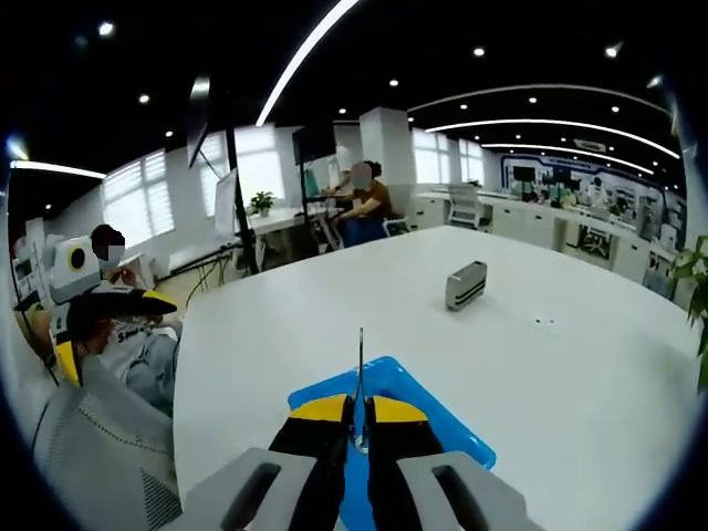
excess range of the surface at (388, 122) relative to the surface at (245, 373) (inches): 115
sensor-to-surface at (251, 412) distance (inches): 9
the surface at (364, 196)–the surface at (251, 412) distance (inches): 80
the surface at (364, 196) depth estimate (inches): 79
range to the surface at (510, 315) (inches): 14
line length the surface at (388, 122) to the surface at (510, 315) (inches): 157
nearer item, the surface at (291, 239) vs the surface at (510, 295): surface at (510, 295)
